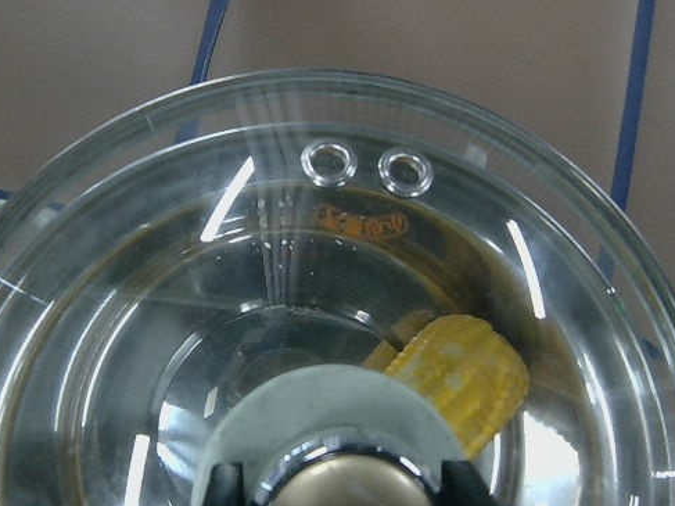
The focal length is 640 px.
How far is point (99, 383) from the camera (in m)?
0.256
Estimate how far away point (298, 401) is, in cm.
15.8
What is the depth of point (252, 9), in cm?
35.7
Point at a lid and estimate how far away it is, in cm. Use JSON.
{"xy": [252, 229], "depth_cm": 25.0}
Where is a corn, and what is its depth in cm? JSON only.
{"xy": [459, 362], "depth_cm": 25.4}
